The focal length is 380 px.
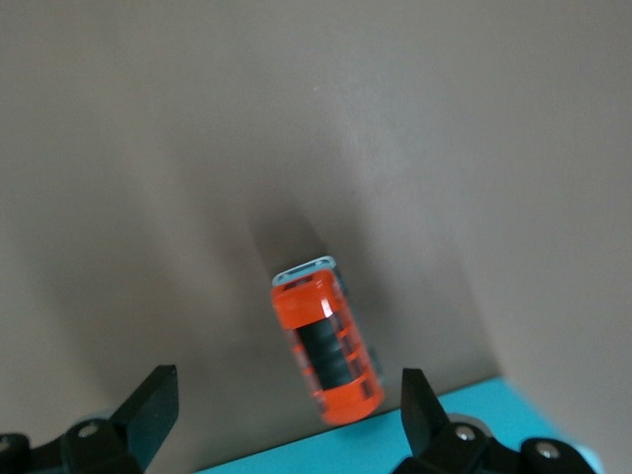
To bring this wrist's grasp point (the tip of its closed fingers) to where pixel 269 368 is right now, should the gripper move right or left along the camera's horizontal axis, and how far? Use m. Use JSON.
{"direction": "left", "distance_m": 0.031}

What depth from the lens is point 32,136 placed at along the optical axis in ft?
1.005

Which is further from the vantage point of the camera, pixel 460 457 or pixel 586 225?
pixel 586 225

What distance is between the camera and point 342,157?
0.965 feet

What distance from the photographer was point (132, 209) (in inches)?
12.22

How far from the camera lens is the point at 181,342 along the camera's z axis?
1.068ft

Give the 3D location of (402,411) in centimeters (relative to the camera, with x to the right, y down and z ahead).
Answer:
(3.2, 6.7, 14.7)

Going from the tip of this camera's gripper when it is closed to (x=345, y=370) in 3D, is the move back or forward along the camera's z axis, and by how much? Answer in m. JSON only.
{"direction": "forward", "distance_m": 0.098}

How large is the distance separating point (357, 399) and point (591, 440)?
0.215m

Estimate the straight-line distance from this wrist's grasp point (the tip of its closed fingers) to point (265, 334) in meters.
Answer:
0.161

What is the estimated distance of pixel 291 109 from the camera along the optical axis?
0.291m

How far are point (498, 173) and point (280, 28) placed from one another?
0.644ft

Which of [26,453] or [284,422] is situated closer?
[26,453]

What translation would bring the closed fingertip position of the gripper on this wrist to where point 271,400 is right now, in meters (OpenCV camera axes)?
(-0.030, 0.080, 0.165)

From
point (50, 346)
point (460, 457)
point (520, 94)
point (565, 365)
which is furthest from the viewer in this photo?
point (50, 346)

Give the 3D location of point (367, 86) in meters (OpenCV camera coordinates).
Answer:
(0.037, -0.114, 0.285)

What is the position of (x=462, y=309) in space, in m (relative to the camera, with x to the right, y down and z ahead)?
(0.116, 0.057, 0.307)

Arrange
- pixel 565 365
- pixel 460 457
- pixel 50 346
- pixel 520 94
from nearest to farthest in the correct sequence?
pixel 460 457 → pixel 520 94 → pixel 565 365 → pixel 50 346

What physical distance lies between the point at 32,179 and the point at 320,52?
255 mm

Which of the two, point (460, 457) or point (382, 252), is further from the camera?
point (382, 252)

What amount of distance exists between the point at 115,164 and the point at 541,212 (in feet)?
1.108

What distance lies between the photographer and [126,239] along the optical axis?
314 mm

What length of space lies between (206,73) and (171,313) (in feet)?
0.643

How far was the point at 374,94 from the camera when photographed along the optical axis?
286 mm

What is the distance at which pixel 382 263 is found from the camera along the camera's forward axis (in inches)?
12.01

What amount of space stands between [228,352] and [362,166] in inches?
7.49

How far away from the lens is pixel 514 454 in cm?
10.2
